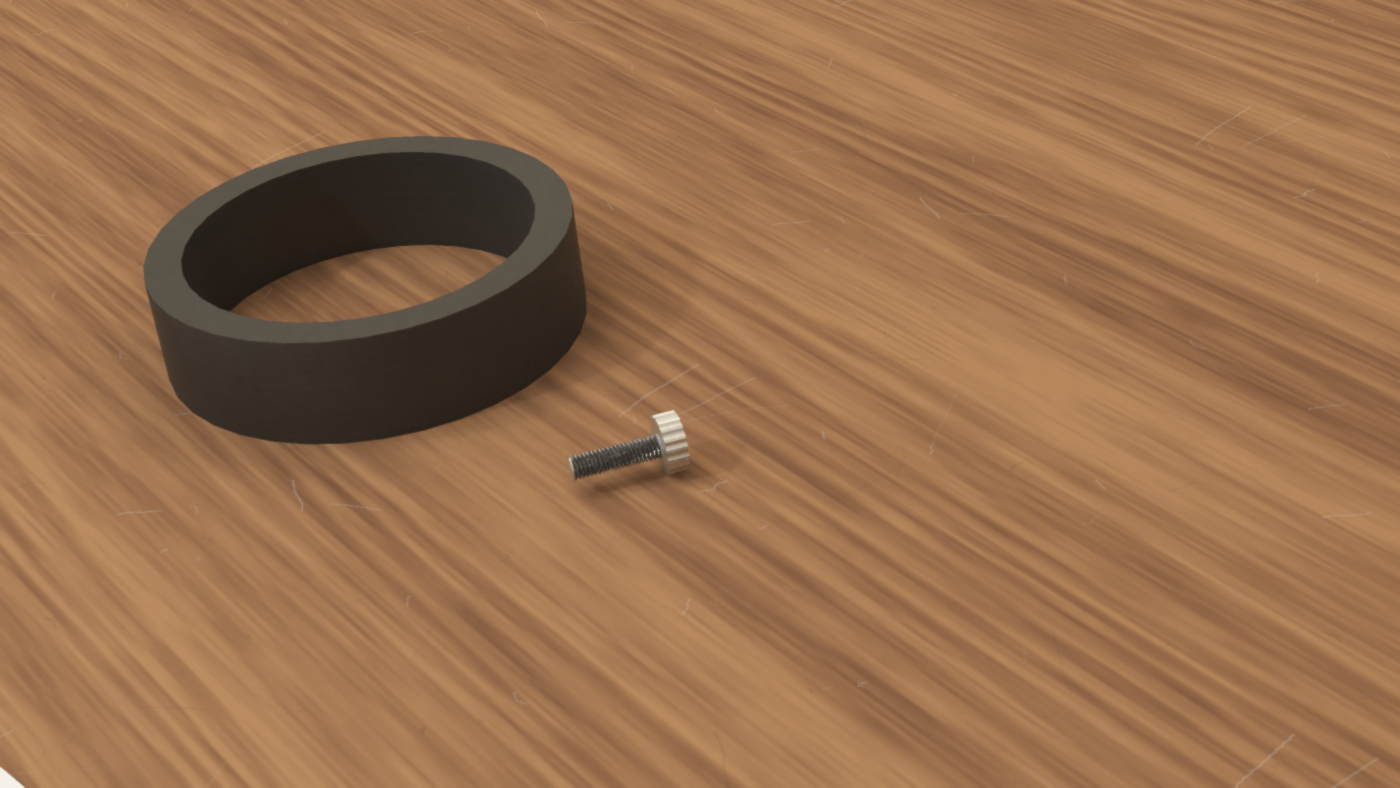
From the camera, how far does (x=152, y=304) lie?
1.697ft

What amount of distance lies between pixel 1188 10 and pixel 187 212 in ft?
0.864

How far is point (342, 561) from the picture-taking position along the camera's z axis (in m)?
0.468

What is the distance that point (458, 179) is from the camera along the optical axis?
0.561m

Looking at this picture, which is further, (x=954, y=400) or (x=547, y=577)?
(x=954, y=400)

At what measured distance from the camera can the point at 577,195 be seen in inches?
23.12

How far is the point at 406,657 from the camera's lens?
1.443ft

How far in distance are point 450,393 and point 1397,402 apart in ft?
0.611

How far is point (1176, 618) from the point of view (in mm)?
426

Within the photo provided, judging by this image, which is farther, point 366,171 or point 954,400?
point 366,171

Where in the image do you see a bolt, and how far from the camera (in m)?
(639, 451), 0.476 m

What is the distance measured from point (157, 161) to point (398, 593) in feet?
0.698

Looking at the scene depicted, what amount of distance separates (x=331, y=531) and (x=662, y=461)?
0.065 metres

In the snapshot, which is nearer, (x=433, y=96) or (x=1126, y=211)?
(x=1126, y=211)

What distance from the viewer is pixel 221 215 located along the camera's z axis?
1.798 ft

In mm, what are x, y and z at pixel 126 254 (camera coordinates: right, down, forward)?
(-135, -33, 586)

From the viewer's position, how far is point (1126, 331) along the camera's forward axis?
50.8cm

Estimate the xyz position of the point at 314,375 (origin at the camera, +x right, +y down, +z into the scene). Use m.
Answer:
(-0.077, -0.004, 0.495)
